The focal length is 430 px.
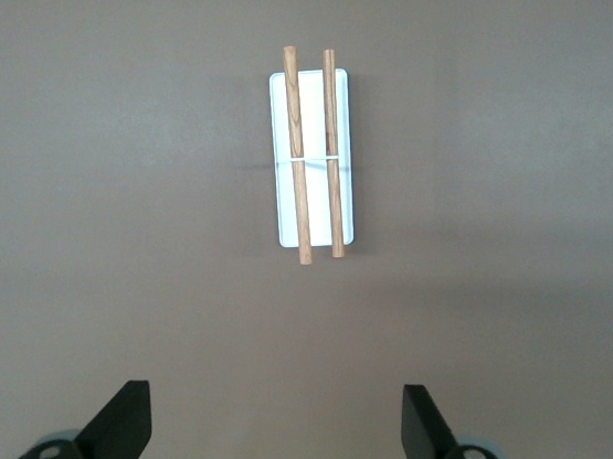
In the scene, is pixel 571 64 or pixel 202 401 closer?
pixel 571 64

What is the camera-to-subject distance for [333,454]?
0.67 meters

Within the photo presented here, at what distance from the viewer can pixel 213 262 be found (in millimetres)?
634

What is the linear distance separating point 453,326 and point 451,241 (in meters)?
0.13

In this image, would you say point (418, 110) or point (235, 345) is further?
point (235, 345)

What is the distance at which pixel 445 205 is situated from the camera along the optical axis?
61.3cm

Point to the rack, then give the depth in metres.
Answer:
(319, 199), 0.610 metres

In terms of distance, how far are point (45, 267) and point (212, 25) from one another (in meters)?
0.43

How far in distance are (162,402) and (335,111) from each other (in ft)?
1.68

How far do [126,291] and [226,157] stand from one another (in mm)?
256

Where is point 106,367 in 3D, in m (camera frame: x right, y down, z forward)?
(-0.315, 0.218, 0.659)

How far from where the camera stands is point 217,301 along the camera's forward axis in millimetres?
641

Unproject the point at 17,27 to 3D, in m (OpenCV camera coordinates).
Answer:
(-0.402, -0.281, 0.600)

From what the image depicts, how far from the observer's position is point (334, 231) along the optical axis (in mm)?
522

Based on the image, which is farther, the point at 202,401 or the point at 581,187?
the point at 202,401

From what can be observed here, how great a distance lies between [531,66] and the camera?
0.59 metres

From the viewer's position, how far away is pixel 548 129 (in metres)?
0.60

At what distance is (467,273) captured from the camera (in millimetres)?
624
